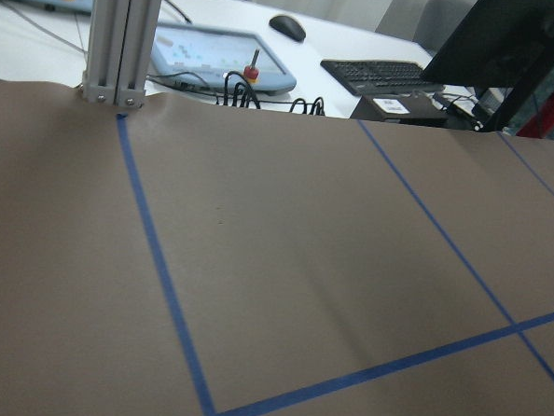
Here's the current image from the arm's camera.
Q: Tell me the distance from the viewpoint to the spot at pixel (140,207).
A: 404mm.
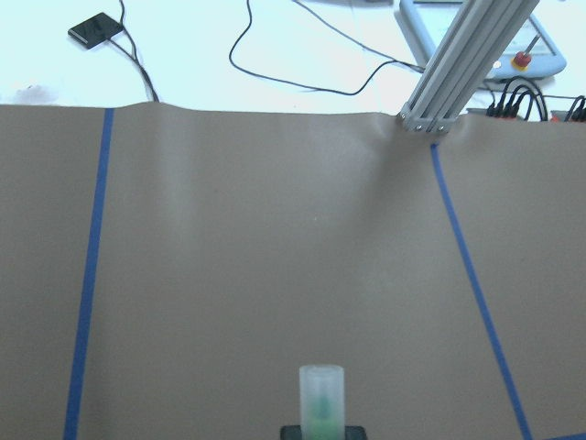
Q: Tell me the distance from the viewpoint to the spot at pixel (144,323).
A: 388mm.
